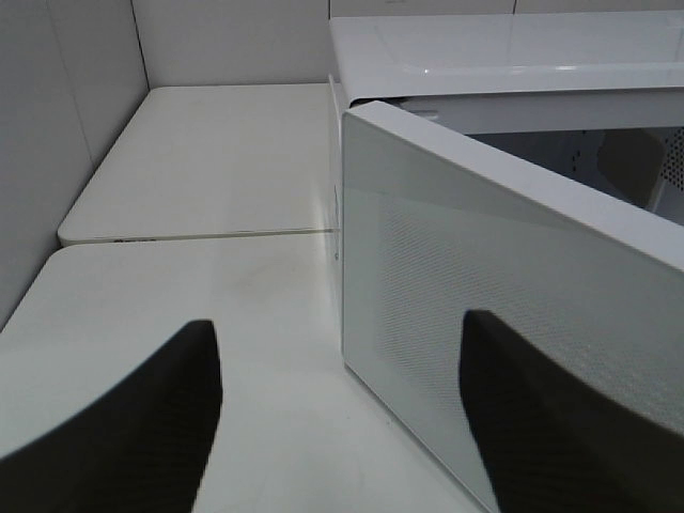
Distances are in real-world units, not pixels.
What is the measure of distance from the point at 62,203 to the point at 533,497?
0.721 metres

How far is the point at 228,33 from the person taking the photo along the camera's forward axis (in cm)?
103.5

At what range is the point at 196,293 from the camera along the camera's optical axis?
55.9 centimetres

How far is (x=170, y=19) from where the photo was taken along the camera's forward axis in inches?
40.08

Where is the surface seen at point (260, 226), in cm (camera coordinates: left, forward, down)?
(10.1, 66.7, -0.9)

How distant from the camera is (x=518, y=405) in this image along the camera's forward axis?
8.9cm

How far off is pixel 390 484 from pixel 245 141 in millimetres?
642

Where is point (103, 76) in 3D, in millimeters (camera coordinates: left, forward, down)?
(382, 859, -253)

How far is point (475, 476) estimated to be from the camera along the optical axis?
0.345m

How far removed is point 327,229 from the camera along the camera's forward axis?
650mm

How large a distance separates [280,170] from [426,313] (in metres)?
0.510

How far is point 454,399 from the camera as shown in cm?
33.0

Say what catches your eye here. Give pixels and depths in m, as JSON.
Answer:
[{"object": "microwave door", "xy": [518, 283], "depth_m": 0.259}]

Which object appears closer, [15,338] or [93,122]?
[15,338]

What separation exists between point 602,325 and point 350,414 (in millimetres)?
243

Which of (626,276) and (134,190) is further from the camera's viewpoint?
(134,190)

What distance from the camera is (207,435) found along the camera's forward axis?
11.1 cm

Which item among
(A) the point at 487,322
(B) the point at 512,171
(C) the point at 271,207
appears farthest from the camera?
(C) the point at 271,207
